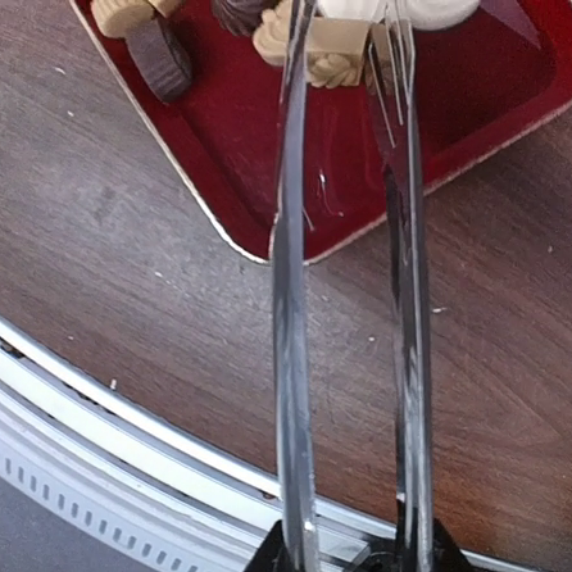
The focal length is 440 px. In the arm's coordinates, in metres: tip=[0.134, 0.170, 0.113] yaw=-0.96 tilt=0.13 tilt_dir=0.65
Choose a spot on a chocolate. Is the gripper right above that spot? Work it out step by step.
Chocolate: at (160, 58)
Going straight down, the gripper lands at: (357, 359)
Gap right in the image ~ -0.070 m
Gap up in the image ~ 0.130 m
Image right, in the arm's axes = (cos(yaw), sin(yaw)) = (cos(-0.96), sin(-0.96)) = (0.574, -0.819)
Image up, in the arm's axes = (-sin(yaw), cos(yaw)) = (0.819, 0.574)
Move = gap right * image right + gap up * image up = -0.070 * (0.574, -0.819) + 0.130 * (0.819, 0.574) = (0.066, 0.132) m
Target = tip + move = (0.134, 0.170) + (0.066, 0.132) = (0.200, 0.302) m
Length of the move = sqrt(0.066**2 + 0.132**2) = 0.148 m
Lined up (within 0.02 m)? 0.148 >= 0.02, so no
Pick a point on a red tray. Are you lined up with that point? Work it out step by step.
Red tray: at (500, 73)
Going straight down, the gripper lands at: (357, 359)
Gap right in the image ~ 0.062 m
Gap up in the image ~ 0.125 m
Image right, in the arm's axes = (cos(yaw), sin(yaw)) = (cos(-0.96), sin(-0.96)) = (0.574, -0.819)
Image up, in the arm's axes = (-sin(yaw), cos(yaw)) = (0.819, 0.574)
Move = gap right * image right + gap up * image up = 0.062 * (0.574, -0.819) + 0.125 * (0.819, 0.574) = (0.138, 0.021) m
Target = tip + move = (0.134, 0.170) + (0.138, 0.021) = (0.272, 0.191) m
Length of the move = sqrt(0.138**2 + 0.021**2) = 0.140 m
Lined up (within 0.02 m)? 0.140 >= 0.02, so no
